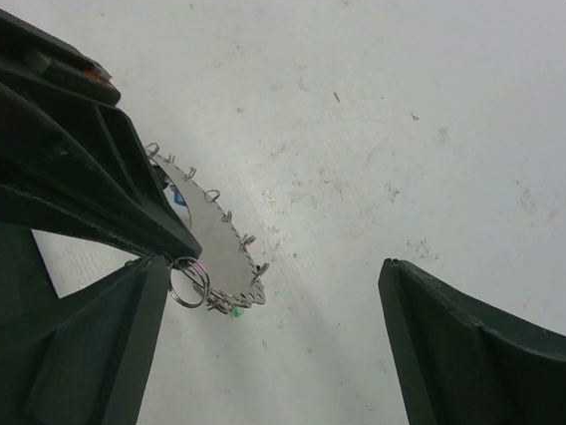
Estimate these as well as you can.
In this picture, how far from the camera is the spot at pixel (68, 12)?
It's 18.4 in away.
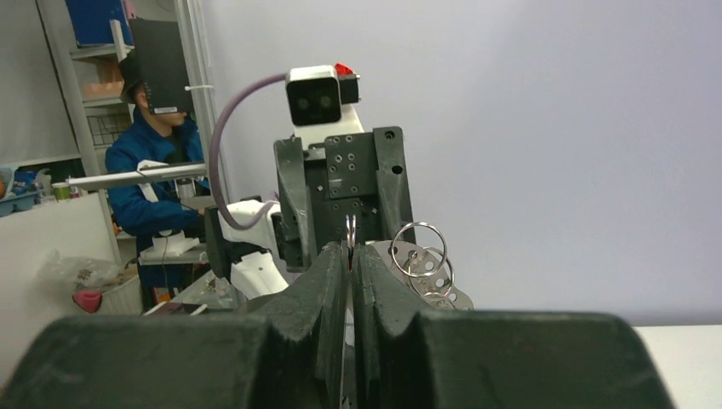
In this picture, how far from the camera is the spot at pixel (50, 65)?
It's 101.8 in away.
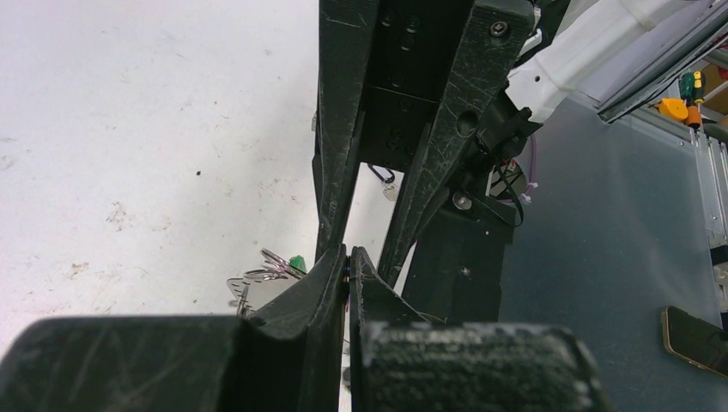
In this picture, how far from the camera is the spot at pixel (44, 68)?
It's 19.3 in away.
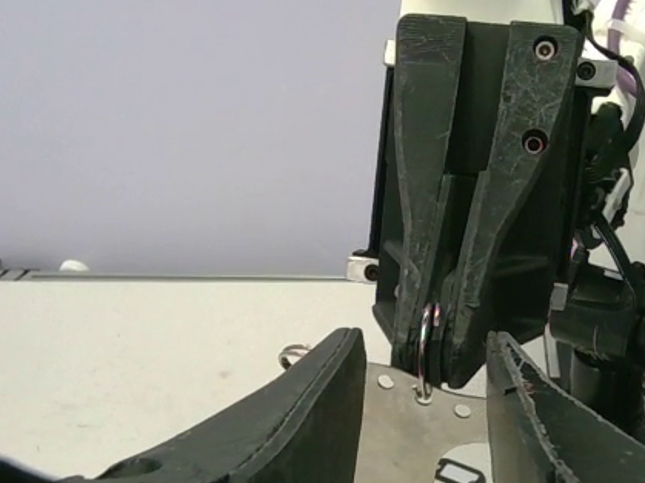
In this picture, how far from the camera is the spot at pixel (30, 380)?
It's 28.4 in away.
